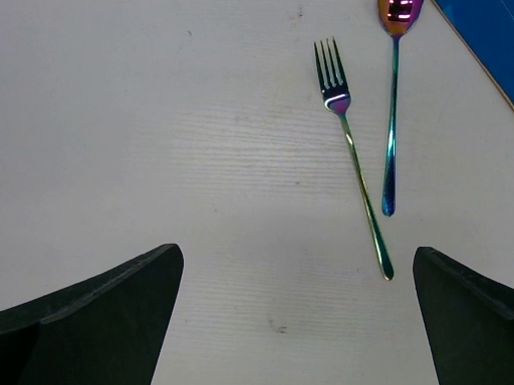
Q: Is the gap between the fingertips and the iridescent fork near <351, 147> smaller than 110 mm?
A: No
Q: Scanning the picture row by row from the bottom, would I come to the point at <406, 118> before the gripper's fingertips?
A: No
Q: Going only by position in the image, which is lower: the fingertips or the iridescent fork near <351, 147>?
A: The fingertips
